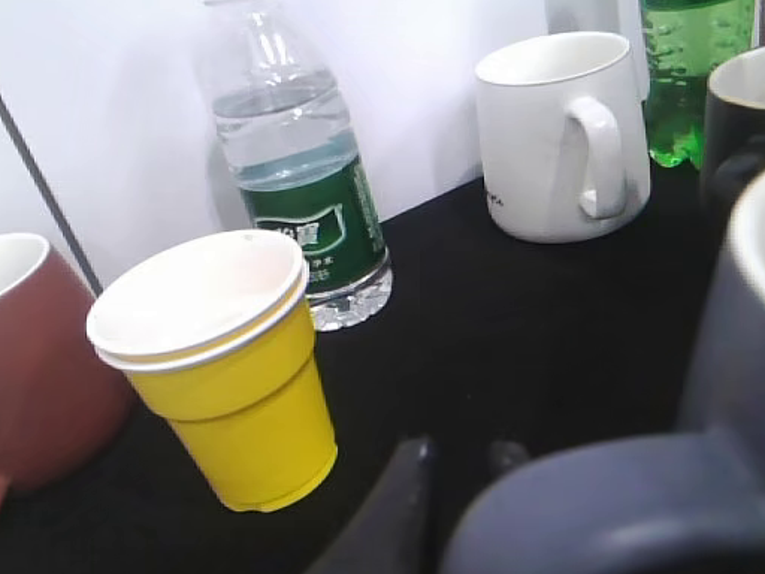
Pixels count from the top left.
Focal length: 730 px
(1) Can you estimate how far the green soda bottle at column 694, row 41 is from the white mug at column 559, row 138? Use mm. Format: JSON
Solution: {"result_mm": 109}
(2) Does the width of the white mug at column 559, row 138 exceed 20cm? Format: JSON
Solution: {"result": false}
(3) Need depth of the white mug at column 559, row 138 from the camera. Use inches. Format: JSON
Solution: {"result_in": 14.2}
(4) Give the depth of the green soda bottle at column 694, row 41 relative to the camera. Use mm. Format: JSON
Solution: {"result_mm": 402}
